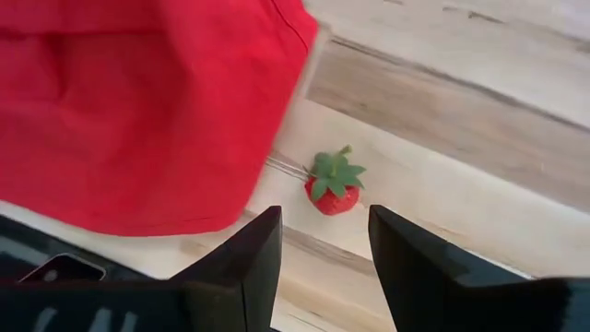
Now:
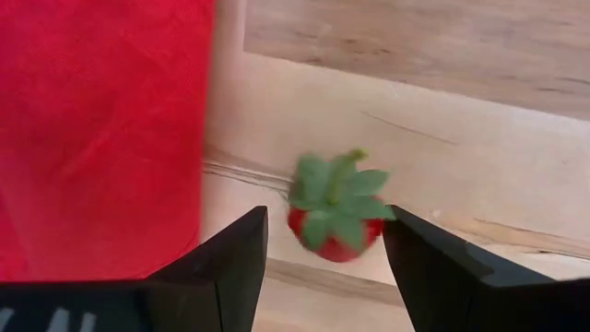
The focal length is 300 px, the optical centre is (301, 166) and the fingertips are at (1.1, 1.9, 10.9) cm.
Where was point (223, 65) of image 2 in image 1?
[291, 103]
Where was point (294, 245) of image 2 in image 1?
[304, 207]
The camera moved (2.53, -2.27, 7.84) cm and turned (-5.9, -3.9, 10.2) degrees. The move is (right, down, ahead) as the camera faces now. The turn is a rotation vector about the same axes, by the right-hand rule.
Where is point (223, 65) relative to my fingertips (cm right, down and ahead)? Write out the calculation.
Same point in image 1: (291, 103)
Lens distortion: small
Without the rotation = (291, 103) rotated by (5.9, 3.9, -10.2) degrees = (297, 71)
Disparity in x = 297 - 223 = 74 px
Pixels from centre = 297 - 301 = -4 px
Depth = (focal length * move right - pixels from centre * move ahead) / disparity = (300 * 2.53 - (-4) * 7.84) / 74 = (759 - (-31.36)) / 74 = 790.36 / 74 = 10.7 cm
Right of the camera = (x - centre x) * depth / focal length = (223 - 301) * 10.7 / 300 = -2.8 cm
Down from the camera = (y - centre y) * depth / focal length = (65 - 166) * 10.7 / 300 = -3.6 cm
Offset = (right, down, depth) - fingertips = (-2.8, -3.6, 10.7) - (1.1, 1.9, 10.9) = (-3.9, -5.5, -0.2) cm
Between the fingers? no
